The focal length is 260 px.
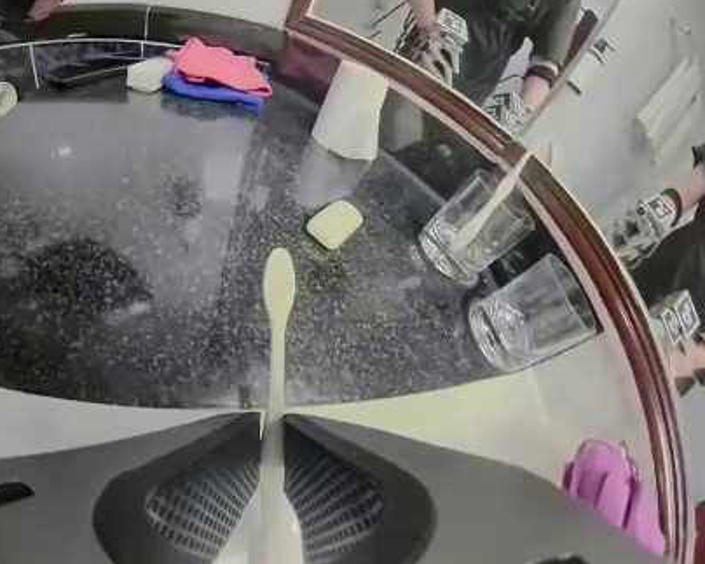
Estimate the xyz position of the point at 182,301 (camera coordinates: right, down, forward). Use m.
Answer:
(-0.097, 0.012, 0.130)

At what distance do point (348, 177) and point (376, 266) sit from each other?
0.13 m

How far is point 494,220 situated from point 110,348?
0.30m

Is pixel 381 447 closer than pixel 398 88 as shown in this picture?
Yes

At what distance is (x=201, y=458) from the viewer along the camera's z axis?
0.192 ft

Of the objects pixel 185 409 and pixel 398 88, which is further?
pixel 398 88

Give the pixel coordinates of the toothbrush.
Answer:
(276, 332)

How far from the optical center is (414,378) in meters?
0.19

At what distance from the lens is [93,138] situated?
147mm

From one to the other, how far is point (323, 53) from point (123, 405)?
1.641 ft

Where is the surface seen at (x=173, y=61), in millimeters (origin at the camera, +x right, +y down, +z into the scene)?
(-221, -308, 236)

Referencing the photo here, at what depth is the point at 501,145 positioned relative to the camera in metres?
0.32

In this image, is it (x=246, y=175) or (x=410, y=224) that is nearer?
(x=246, y=175)

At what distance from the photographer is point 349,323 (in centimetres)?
18.8

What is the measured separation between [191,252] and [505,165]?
0.37 metres

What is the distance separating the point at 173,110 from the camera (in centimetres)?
22.3

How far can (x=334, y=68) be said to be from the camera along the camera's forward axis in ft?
1.15

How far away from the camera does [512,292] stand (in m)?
0.24
